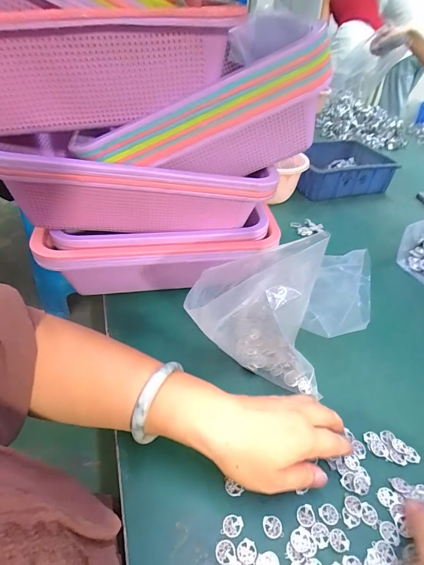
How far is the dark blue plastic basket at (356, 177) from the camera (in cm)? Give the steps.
Endpoints: (303, 173), (399, 167)
Real span ≈ 23.9 cm
Apparent span = sqrt((399 - 303)^2 + (173 - 167)^2) = 96 px
Focal length ≈ 310 px
Depth = focal length * real span / apparent span = 310 * 23.9 / 96 = 77.2 cm
